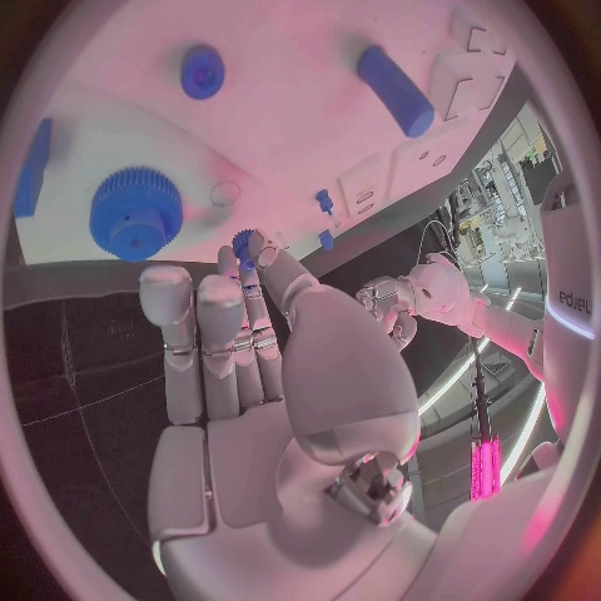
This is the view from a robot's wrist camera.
Checking the spot at (x=165, y=248) against the spot at (x=292, y=119), the farther from the camera turns out to be the spot at (x=165, y=248).
The distance between the lens and the spot at (x=184, y=209) is 10.0 cm.
Measured from the camera, the closer of the spot at (x=316, y=214) and the spot at (x=427, y=341) is the spot at (x=316, y=214).
Along the camera's viewing axis, the spot at (x=208, y=124) is 5.2 cm out.
